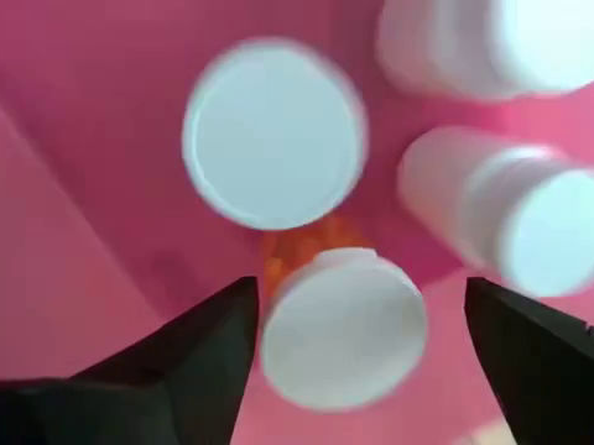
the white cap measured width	4.4 cm.
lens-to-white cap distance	10.0 cm.
